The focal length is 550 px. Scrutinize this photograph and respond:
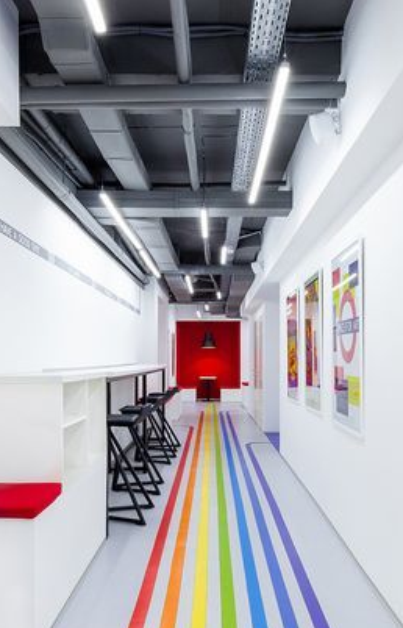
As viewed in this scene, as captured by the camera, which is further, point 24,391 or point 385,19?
point 24,391

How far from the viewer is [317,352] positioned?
222 inches

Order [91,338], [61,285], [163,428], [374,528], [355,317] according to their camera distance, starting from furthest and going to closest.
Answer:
[163,428]
[91,338]
[61,285]
[355,317]
[374,528]

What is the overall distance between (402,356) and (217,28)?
2.57m

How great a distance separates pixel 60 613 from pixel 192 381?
1741 cm

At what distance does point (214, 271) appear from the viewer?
11.7 meters

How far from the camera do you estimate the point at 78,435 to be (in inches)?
168

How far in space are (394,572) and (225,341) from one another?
17.5m

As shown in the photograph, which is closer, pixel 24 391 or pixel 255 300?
pixel 24 391

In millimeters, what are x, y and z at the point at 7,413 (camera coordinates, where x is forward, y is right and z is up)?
(3442, -1230, -638)

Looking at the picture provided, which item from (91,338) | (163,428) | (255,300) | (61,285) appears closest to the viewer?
(61,285)

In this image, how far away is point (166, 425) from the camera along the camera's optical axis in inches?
355

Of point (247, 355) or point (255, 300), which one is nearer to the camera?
point (255, 300)

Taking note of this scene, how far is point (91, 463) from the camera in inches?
160

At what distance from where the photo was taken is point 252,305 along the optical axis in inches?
556

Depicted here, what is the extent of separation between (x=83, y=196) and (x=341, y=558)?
15.1 feet

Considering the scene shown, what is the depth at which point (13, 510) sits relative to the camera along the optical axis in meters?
2.66

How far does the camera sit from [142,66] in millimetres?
4034

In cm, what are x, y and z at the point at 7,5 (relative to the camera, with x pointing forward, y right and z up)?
(363, -119, 187)

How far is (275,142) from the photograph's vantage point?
19.6 feet

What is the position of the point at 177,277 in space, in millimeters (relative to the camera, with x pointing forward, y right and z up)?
(13210, -568, 817)

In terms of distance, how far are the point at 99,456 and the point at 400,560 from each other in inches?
94.4

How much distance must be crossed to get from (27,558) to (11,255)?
2.56 metres
